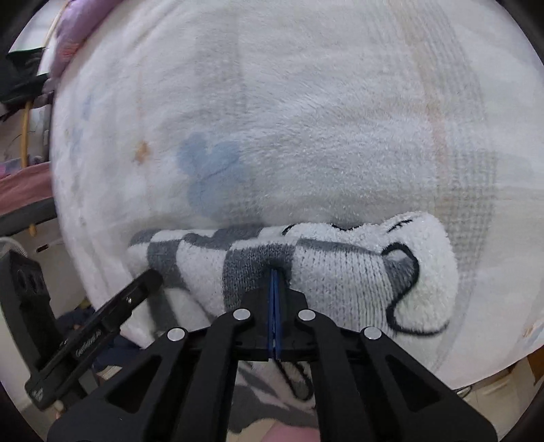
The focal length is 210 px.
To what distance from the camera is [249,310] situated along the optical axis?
0.084 meters

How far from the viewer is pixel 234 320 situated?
0.078m

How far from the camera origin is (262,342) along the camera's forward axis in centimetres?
7.1

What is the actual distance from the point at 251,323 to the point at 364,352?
0.047m

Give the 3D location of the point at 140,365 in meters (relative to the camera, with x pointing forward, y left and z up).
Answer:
(0.053, 0.047, -0.051)

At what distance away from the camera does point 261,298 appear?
0.098 meters

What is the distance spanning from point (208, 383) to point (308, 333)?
43 millimetres

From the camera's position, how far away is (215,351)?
0.062 m

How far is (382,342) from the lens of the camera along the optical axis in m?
0.064

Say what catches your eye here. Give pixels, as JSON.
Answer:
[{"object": "garment", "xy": [340, 268]}]

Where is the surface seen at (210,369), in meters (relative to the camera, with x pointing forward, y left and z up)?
(0.053, 0.019, -0.046)

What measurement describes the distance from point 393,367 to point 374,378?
1.1 centimetres

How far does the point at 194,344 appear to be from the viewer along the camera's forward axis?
7.1 centimetres

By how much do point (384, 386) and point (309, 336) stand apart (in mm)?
36

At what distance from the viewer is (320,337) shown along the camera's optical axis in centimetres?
6.8
